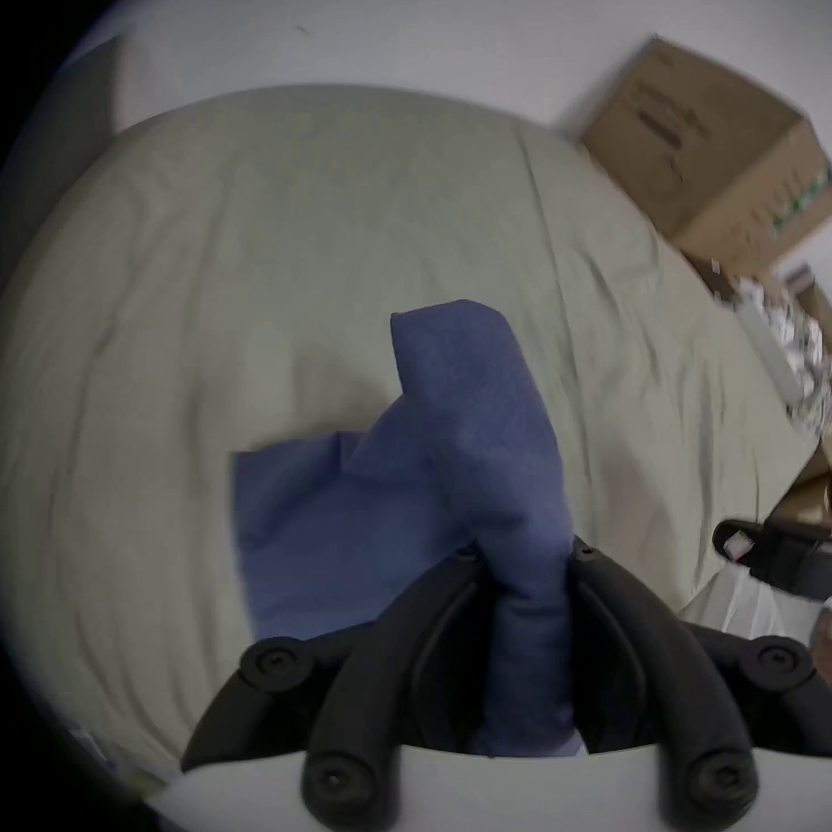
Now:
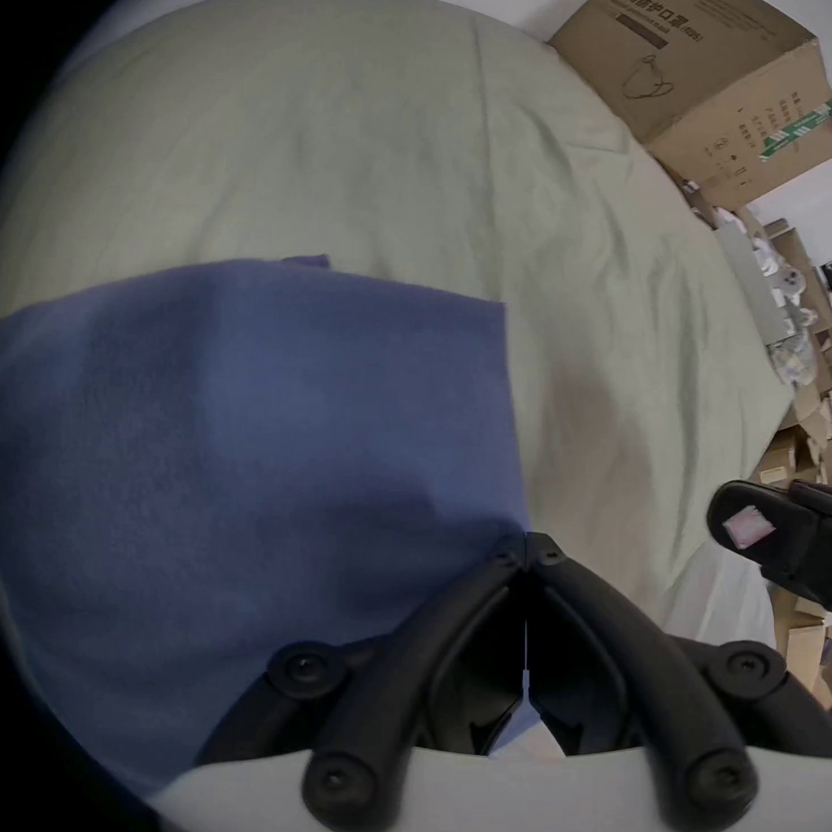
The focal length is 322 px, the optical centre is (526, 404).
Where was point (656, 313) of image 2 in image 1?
[681, 409]
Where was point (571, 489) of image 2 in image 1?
[628, 529]
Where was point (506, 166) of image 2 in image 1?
[577, 318]
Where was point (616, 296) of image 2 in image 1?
[652, 405]
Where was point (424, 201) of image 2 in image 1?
[537, 362]
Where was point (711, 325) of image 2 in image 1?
[728, 405]
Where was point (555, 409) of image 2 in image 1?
[618, 484]
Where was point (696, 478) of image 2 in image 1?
[712, 523]
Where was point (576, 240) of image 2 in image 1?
[625, 368]
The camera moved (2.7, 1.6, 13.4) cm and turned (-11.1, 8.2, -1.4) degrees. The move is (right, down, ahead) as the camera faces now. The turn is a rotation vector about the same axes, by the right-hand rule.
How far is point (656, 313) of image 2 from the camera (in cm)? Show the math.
Match in image 1: (681, 409)
Lens distortion: too large to triangulate
Depth by eye ≈ 26.5 cm
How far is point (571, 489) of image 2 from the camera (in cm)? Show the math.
Match in image 1: (628, 529)
Lens distortion: too large to triangulate
Depth by eye ≈ 16.5 cm
